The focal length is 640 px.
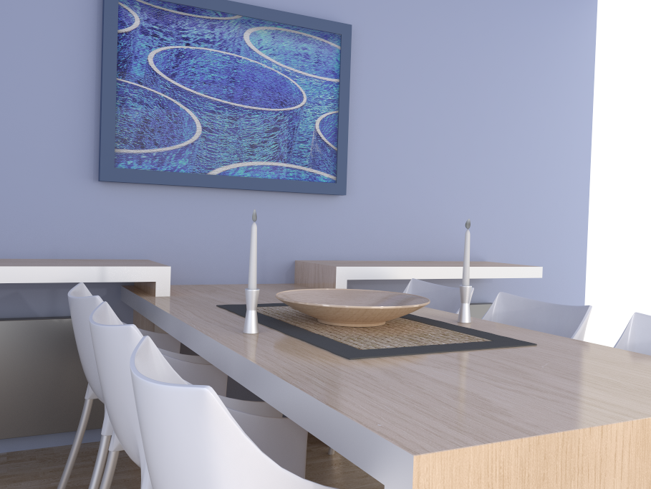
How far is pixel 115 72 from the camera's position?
2824 mm

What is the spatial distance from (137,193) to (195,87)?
0.57 meters

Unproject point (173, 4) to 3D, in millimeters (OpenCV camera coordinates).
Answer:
(-704, -1110, 2932)

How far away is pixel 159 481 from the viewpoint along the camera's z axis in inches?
40.8

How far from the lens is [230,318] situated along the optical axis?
2.04 meters

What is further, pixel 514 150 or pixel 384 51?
pixel 514 150

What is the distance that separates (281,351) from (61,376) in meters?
1.64

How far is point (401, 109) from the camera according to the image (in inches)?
142

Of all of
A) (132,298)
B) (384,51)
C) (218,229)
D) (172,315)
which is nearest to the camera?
(172,315)

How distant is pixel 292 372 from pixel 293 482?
0.38 metres

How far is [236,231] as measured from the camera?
3.19 metres

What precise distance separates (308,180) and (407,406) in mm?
2280

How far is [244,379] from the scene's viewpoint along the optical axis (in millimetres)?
1454

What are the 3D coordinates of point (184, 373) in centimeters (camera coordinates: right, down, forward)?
(-42, 39, 191)

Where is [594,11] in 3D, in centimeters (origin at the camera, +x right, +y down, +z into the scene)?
(181, -157, 428)

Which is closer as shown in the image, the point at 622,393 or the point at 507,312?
the point at 622,393

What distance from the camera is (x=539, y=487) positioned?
3.19ft

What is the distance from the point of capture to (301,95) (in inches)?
128

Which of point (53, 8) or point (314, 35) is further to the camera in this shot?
point (314, 35)

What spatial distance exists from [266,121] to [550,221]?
82.1 inches

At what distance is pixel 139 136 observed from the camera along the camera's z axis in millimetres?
2885

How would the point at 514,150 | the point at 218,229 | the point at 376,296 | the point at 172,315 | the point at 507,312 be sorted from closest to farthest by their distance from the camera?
the point at 172,315, the point at 376,296, the point at 507,312, the point at 218,229, the point at 514,150

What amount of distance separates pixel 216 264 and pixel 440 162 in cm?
147
